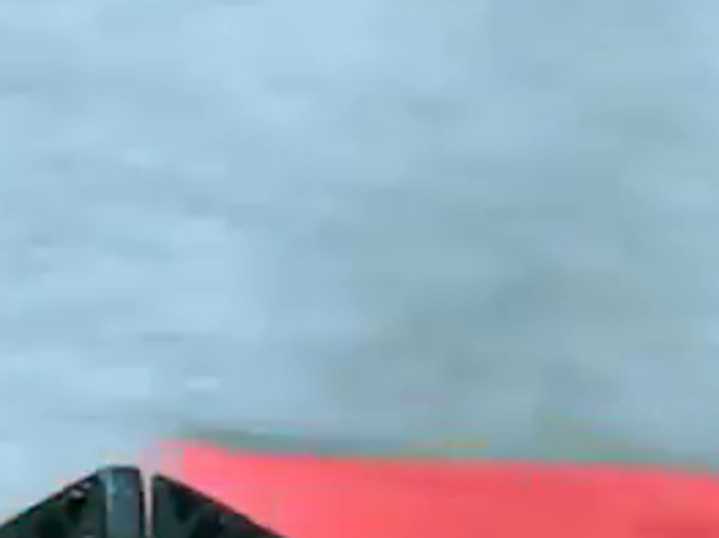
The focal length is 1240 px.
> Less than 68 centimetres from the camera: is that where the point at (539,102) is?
yes
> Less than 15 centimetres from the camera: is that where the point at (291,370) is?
no
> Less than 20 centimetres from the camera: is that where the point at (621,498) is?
no
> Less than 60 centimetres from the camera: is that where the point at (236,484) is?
yes
